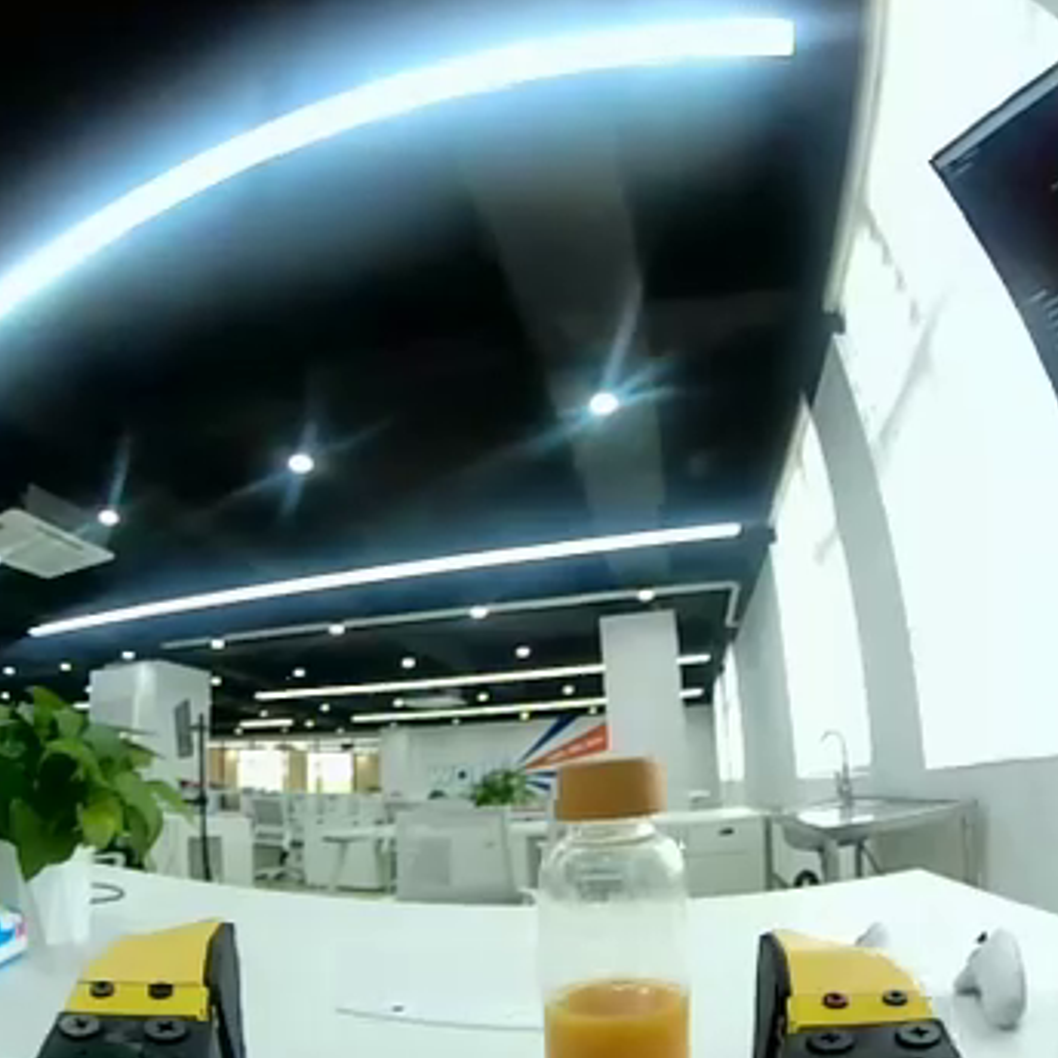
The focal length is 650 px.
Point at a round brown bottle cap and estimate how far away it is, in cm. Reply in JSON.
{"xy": [616, 785], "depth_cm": 26.0}
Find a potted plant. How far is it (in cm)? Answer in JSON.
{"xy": [41, 785], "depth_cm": 57.9}
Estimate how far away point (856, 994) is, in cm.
7.4
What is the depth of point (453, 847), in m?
2.628
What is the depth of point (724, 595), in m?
5.378
